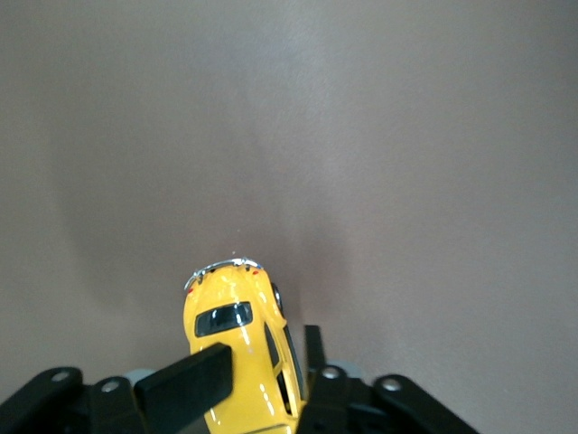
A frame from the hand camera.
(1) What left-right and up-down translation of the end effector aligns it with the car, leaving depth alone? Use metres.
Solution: Left: 0.013 metres, up: 0.025 metres
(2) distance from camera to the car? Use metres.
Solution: 0.145 metres
